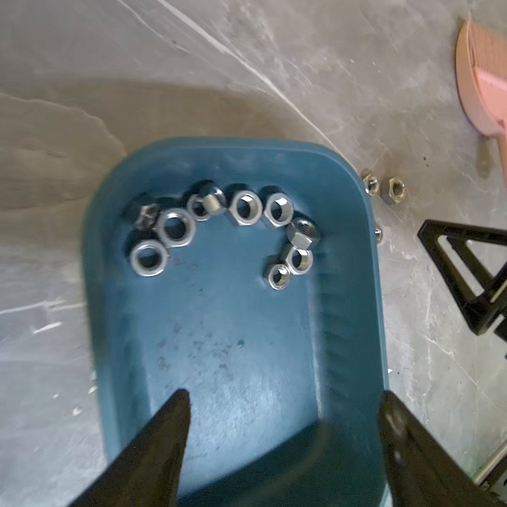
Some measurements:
[INFO] offset from gripper axis to the pink brush @ (492, 81) (cm; count right and down as positive): (+26.6, -10.0)
[INFO] left or right from the fingertips to the small nut @ (295, 257): right
[INFO] the pink brush @ (492, 81) forward distance from tips along the tool axis (cm): 33.6
[INFO] forward reach from the fingertips to the small nut @ (295, 257) (cm): 14.2
